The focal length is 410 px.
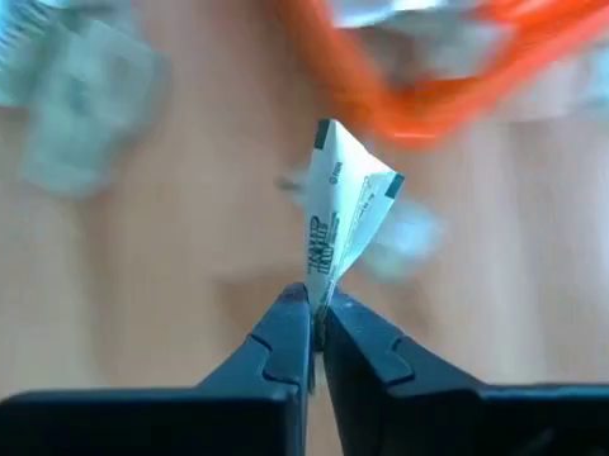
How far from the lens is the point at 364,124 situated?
0.171 m

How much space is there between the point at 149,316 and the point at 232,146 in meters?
0.073

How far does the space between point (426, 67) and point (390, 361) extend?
134 mm

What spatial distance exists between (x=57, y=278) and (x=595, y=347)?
0.761 ft

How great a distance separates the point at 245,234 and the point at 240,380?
10.5cm

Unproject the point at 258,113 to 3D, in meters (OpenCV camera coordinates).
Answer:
(-0.018, -0.045, 0.162)

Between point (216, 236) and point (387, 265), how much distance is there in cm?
7.1

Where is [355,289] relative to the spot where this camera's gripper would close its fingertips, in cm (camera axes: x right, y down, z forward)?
(1.7, 0.6, 6.2)

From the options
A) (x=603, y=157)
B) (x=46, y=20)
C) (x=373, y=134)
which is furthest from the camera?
(x=603, y=157)

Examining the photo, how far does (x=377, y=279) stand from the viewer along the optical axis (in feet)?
0.567

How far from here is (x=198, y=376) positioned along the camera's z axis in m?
0.159

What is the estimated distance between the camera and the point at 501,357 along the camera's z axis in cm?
18.5

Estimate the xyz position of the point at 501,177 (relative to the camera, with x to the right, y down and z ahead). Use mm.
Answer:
(85, -22, 184)

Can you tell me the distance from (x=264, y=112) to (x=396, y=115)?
5.1cm

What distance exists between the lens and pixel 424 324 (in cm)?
17.7

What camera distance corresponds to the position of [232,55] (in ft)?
0.524

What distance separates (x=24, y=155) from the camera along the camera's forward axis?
145 millimetres

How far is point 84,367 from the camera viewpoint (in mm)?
150

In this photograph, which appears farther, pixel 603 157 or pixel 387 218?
pixel 603 157

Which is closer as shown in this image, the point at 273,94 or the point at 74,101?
the point at 74,101

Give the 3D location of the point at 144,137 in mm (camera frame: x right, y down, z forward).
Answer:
(-61, -34, 153)

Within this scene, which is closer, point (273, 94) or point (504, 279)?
point (273, 94)

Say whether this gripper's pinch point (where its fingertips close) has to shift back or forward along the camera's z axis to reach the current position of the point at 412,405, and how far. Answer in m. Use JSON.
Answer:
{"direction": "back", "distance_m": 0.058}

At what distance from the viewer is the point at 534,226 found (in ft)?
0.614

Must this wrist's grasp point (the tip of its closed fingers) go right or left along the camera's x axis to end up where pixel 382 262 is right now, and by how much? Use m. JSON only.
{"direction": "right", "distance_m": 0.028}

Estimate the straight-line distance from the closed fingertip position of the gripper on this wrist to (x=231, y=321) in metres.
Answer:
0.064

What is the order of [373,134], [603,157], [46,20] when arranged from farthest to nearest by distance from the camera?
1. [603,157]
2. [373,134]
3. [46,20]
